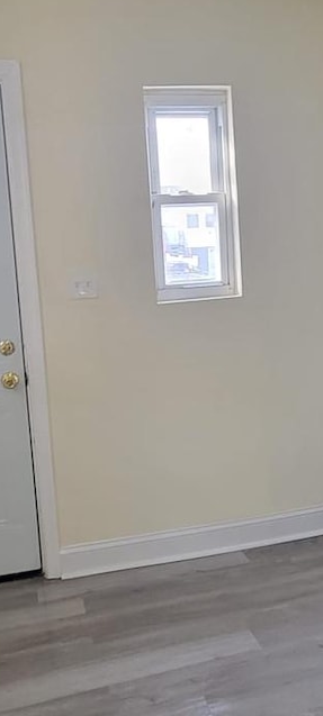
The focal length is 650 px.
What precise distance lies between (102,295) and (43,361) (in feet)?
1.22

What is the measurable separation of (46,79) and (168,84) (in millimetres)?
492

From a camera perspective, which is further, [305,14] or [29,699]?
[305,14]

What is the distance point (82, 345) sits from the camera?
2.76 metres

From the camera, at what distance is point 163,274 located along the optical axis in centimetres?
286

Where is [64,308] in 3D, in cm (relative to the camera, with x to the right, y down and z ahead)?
(-40, -21, 272)

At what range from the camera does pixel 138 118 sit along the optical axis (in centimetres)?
267

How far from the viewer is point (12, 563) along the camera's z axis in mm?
2872

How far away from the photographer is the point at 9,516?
2830 millimetres

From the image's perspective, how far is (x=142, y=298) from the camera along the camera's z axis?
2.79 m

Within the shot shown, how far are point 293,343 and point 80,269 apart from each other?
1.03 meters

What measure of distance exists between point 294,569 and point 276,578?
4.5 inches

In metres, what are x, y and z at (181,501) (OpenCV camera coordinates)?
(0.10, 0.65, 2.95)

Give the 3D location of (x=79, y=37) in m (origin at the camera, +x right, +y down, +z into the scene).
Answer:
(-0.32, -1.27, 2.58)

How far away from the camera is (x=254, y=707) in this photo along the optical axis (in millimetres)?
1961

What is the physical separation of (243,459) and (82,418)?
0.77m

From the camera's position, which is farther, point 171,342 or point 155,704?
point 171,342

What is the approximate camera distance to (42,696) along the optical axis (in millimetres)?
2113

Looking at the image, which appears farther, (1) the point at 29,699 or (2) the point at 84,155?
(2) the point at 84,155

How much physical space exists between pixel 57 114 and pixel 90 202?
37 cm

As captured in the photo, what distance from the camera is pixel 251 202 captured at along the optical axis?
9.25 ft
